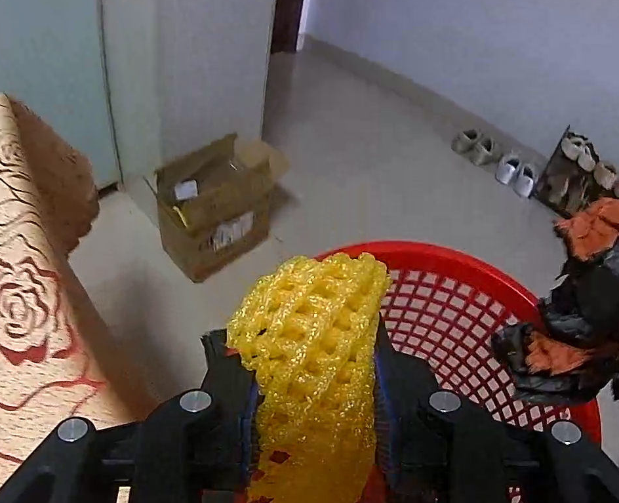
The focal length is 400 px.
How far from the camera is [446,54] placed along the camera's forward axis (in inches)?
64.89

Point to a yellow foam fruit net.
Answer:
(312,382)

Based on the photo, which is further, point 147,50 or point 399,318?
point 147,50

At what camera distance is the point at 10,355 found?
14.8cm

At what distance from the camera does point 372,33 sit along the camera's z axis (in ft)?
6.073

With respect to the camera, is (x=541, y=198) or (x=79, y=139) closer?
(x=79, y=139)

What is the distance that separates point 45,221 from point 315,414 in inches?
8.81

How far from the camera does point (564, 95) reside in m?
1.356

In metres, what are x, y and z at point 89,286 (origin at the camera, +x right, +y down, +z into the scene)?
(-0.573, 0.097, 0.943)

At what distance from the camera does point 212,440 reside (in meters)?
0.073

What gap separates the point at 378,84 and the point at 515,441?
2.101 meters

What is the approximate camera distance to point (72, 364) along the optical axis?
15.4cm

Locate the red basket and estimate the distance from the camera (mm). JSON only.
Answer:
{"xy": [456, 309], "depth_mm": 255}

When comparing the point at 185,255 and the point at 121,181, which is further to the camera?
the point at 121,181

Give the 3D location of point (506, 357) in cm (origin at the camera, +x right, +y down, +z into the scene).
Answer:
(7.3, 4.0, 13.5)

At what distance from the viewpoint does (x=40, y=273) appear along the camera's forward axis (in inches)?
7.11

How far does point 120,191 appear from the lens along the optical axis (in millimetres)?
1177

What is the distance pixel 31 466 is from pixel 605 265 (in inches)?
6.71

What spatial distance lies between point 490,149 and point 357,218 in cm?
77.4
